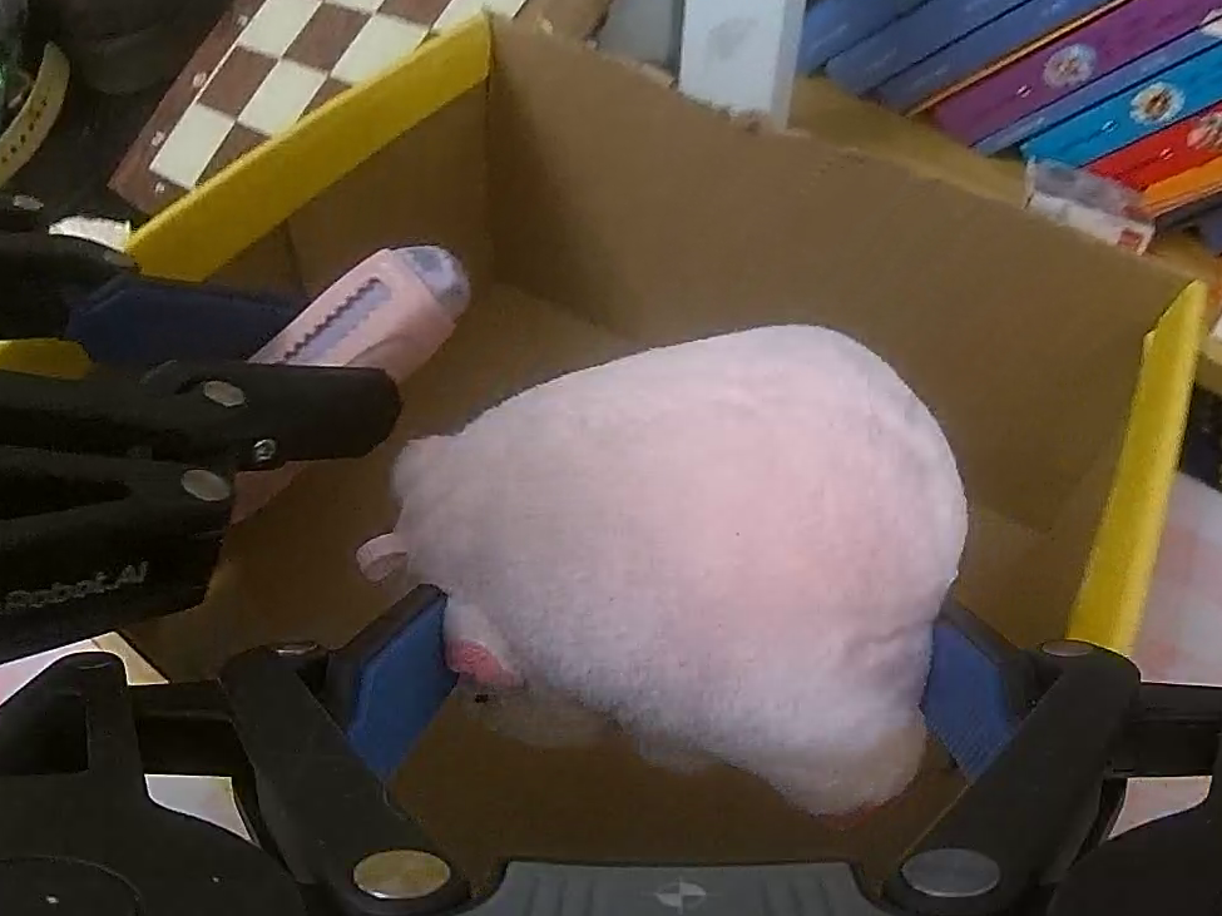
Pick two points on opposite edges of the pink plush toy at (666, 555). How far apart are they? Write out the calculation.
Real size ≈ 5.7 cm
Endpoints: (622, 733), (722, 334)
Apparent size = √((722 - 622)² + (733 - 334)²) = 411 px
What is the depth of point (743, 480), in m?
0.118
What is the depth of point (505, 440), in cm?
13.2
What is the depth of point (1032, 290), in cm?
24.3
